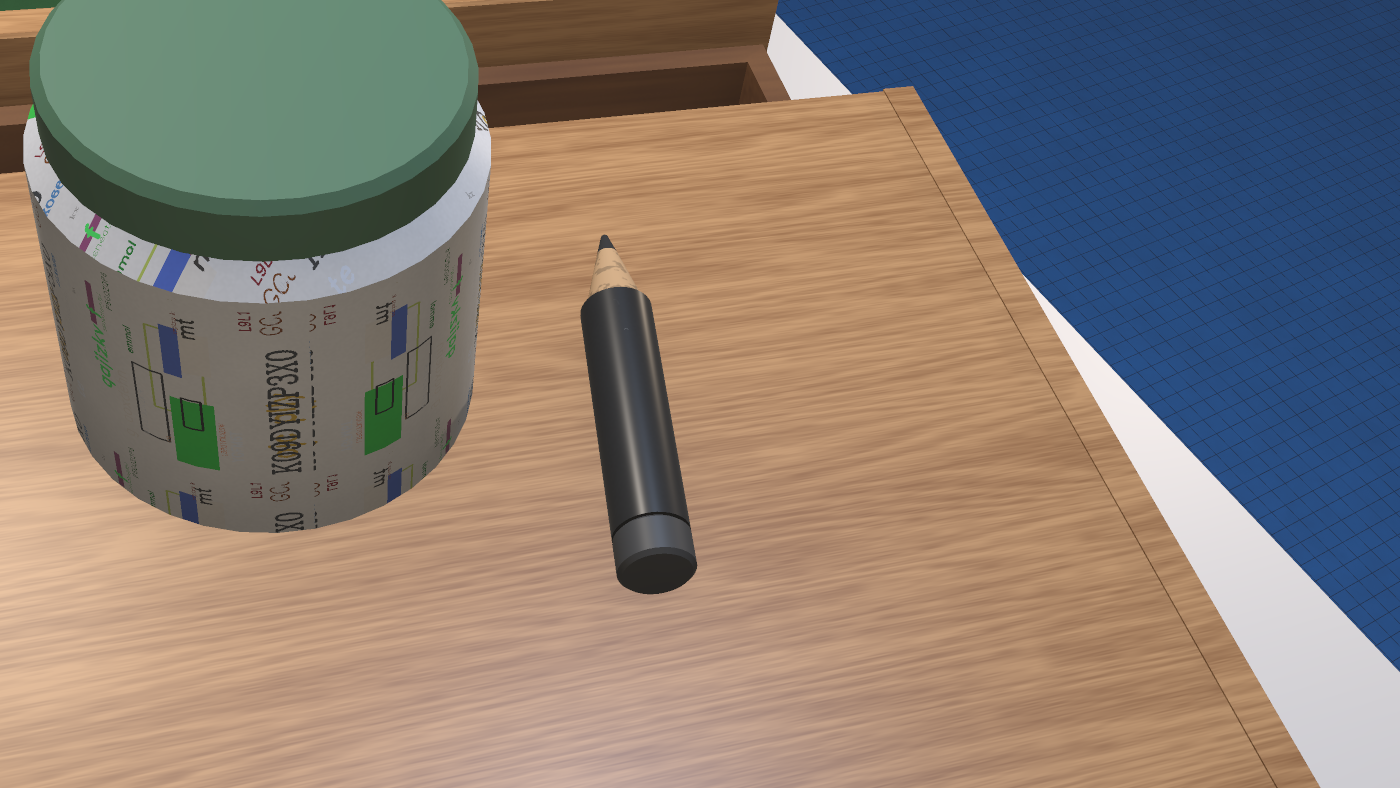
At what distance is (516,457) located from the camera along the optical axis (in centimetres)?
38.7

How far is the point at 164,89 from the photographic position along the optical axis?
30.7cm

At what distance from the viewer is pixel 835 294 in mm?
437

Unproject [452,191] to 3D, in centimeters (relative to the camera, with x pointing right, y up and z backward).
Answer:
(-4.7, 3.8, -32.4)

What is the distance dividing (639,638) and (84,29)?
162mm

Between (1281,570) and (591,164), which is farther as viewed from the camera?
(1281,570)

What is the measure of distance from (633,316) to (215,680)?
125 mm

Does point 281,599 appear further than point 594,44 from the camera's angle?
No

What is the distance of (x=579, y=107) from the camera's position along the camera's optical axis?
1.783 ft

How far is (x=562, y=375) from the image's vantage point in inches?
15.95

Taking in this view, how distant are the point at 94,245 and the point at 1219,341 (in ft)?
5.977

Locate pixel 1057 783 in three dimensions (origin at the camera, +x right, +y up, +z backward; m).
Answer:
(0.074, -0.081, -0.354)

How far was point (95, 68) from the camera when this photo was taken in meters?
0.308

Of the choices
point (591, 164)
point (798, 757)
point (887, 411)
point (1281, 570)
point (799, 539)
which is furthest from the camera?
point (1281, 570)

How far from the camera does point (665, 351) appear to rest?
0.415 metres

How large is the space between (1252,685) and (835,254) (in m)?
0.150

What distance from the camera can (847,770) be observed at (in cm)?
34.8

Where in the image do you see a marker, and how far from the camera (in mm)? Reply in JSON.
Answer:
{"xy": [635, 433], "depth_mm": 375}
